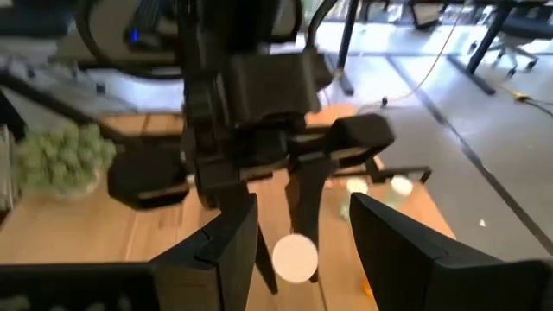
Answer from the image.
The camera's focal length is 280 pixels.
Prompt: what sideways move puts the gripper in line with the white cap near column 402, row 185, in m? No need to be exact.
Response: 0.14 m to the right

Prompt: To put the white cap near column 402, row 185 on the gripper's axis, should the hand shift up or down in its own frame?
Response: down

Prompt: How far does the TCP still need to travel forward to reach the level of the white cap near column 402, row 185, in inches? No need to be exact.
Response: 9 in

